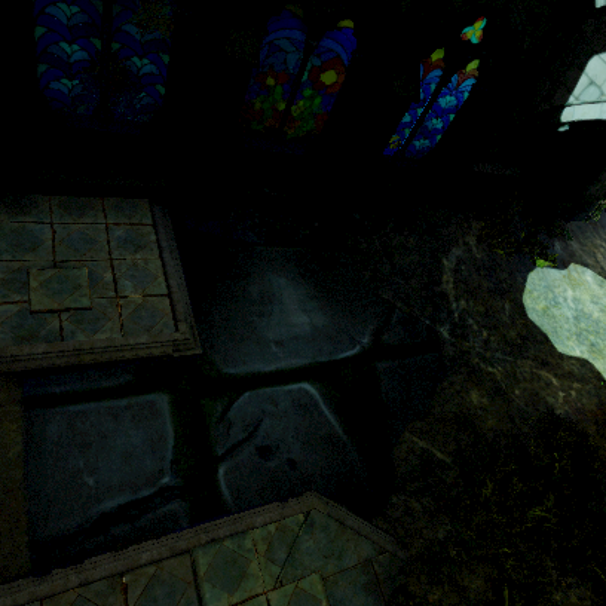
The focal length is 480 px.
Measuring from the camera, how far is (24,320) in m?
7.38

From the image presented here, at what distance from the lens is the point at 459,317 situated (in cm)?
1073

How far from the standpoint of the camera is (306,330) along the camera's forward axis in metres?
9.33

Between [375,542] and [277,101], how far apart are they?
90.2ft

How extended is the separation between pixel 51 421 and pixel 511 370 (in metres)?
8.86

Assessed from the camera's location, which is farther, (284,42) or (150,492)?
(284,42)

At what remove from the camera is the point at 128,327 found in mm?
7835

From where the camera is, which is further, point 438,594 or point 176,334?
point 176,334

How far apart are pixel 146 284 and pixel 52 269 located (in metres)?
1.35

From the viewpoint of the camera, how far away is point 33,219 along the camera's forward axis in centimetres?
847

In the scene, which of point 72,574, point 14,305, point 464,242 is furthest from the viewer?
point 464,242

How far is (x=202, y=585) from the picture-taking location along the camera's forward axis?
6.00 metres

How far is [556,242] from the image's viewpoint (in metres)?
13.9

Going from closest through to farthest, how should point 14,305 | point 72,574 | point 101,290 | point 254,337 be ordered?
point 72,574 < point 14,305 < point 101,290 < point 254,337

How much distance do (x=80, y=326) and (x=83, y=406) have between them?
121cm

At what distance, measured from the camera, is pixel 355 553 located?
6.81 m

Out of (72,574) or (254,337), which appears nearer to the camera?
(72,574)

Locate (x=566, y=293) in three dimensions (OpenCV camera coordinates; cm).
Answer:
(743, -26, 1261)

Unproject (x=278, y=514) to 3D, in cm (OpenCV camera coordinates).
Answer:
(-32, 301, 679)

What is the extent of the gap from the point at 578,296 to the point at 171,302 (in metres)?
10.9

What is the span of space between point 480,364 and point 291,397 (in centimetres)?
457

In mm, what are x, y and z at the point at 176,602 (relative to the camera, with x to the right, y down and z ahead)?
(-1494, 3601, 5867)

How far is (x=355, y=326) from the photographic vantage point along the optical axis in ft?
32.2
